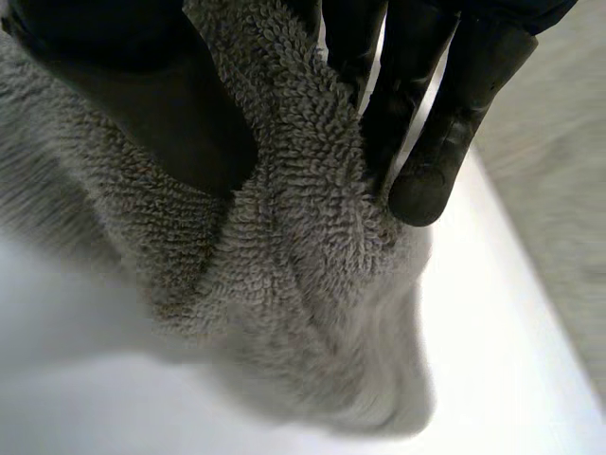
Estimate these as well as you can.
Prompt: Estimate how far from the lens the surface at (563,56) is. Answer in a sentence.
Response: The camera sees the surface at (563,56) at a depth of 0.556 meters.

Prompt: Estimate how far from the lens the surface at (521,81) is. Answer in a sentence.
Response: The camera sees the surface at (521,81) at a depth of 0.595 meters.

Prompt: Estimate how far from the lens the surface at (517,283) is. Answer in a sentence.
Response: The camera sees the surface at (517,283) at a depth of 0.511 meters.

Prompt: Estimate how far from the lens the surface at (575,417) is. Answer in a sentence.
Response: The camera sees the surface at (575,417) at a depth of 0.436 meters.

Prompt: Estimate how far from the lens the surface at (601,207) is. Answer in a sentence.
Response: The camera sees the surface at (601,207) at a depth of 0.516 meters.

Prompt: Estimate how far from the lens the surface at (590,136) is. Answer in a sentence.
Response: The camera sees the surface at (590,136) at a depth of 0.528 meters.

